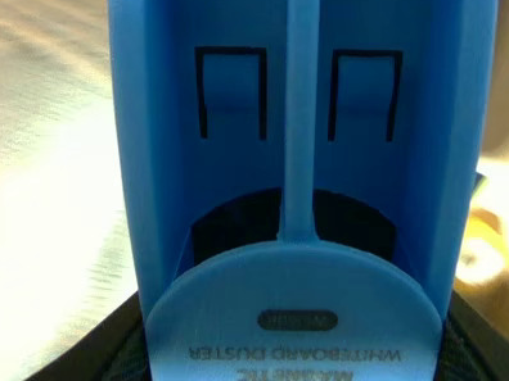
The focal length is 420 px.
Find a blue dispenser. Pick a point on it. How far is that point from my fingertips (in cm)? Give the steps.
Where the fingertips would meet: pixel (285, 297), depth ~ 9.5 cm
Blue dispenser: pixel (302, 27), depth ~ 5.8 cm
Forward = object depth - fingertip depth = 5.8 - 9.5 = -3.7 cm
Right of the fingertips ~ 0.3 cm
Down from the fingertips ~ -5.1 cm
Straight-line distance = sqrt(forward**2 + right**2 + down**2) = sqrt((-3.7)**2 + 0.3**2 + (-5.1)**2) = 6.3 cm
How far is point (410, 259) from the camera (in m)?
0.072
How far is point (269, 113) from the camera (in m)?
0.071
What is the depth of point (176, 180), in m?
0.071
